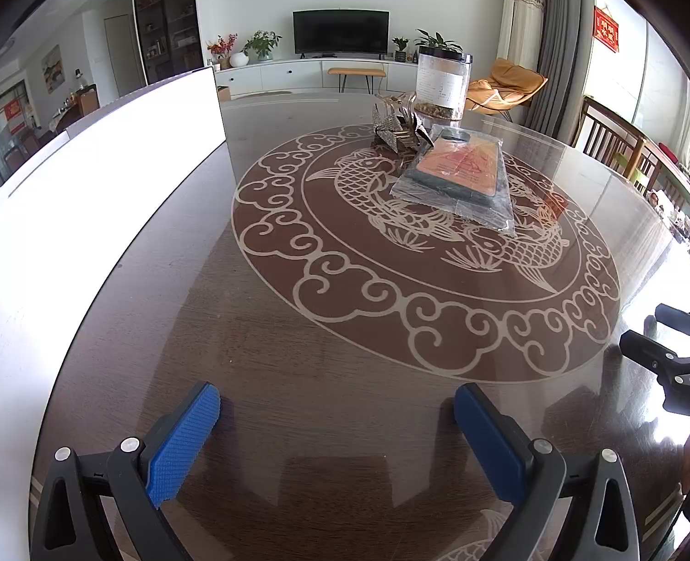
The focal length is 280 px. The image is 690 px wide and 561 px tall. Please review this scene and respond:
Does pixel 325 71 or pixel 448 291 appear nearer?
pixel 448 291

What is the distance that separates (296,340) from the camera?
13.1 centimetres

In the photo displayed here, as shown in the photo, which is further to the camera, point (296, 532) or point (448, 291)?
point (448, 291)

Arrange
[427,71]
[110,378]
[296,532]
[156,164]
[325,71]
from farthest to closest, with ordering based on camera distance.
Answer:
[325,71]
[427,71]
[156,164]
[110,378]
[296,532]

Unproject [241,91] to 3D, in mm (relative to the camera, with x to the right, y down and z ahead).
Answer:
(-1020, -1947, 2255)

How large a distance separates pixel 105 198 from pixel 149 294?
0.083 m

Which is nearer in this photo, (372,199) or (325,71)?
(372,199)

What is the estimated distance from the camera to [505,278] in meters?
0.162

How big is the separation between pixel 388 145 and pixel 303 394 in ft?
0.855

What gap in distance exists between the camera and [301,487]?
0.088 metres

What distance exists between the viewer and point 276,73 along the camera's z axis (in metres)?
2.117

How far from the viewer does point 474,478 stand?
0.293 feet

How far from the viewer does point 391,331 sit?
13.5cm

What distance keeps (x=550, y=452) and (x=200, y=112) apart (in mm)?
361

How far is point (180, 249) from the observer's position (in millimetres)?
173

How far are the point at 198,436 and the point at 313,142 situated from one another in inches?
11.47

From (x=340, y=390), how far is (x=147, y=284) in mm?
141

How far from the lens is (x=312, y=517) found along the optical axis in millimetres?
79

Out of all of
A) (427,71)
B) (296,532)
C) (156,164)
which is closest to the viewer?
(296,532)

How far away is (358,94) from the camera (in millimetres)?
455

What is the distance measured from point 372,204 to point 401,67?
8.791 feet

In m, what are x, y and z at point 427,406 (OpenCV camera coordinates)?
(0.037, 0.055, 0.111)

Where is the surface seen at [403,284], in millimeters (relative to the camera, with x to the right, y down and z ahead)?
(33, 2, 155)
